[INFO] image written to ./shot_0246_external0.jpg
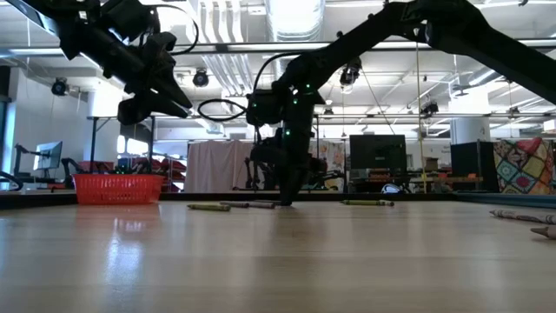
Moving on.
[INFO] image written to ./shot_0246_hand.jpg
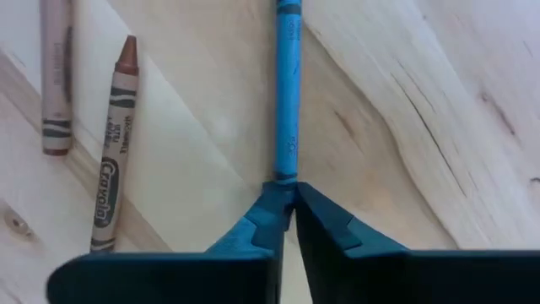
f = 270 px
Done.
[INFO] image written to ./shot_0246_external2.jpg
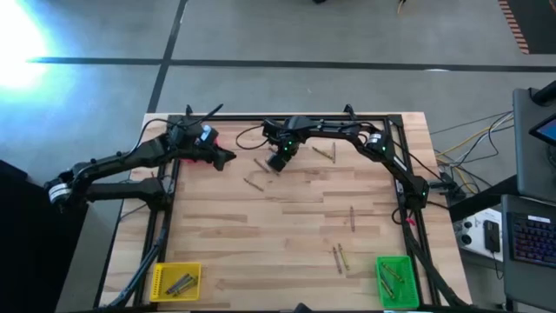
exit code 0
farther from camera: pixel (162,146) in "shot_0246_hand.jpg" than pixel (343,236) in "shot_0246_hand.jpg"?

yes

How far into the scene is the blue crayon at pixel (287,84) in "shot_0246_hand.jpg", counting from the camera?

3.1in

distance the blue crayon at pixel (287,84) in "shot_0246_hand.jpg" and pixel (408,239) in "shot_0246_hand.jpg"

2.7in

